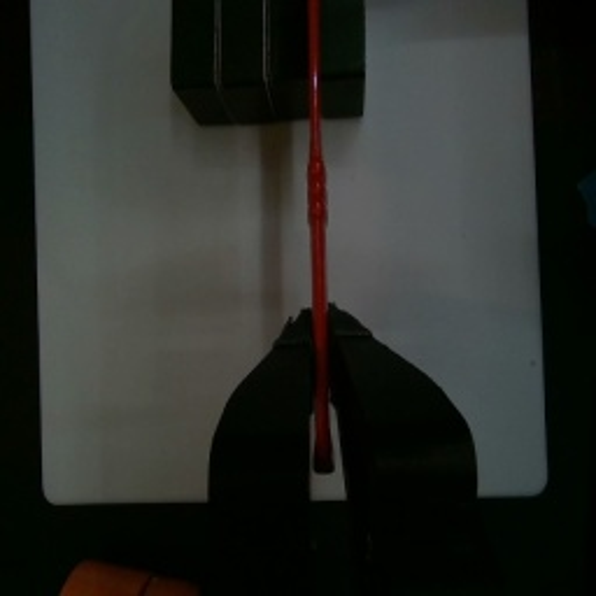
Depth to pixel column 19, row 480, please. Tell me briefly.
The camera sees pixel column 19, row 480 at a depth of 20.9 cm.
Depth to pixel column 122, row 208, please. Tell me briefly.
The camera sees pixel column 122, row 208 at a depth of 20.4 cm.
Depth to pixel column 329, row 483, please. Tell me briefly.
The camera sees pixel column 329, row 483 at a depth of 19.6 cm.
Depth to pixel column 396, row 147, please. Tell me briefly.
The camera sees pixel column 396, row 147 at a depth of 19.3 cm.
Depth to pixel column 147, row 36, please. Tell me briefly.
The camera sees pixel column 147, row 36 at a depth of 20.3 cm.
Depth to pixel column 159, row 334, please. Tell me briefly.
The camera sees pixel column 159, row 334 at a depth of 20.3 cm.
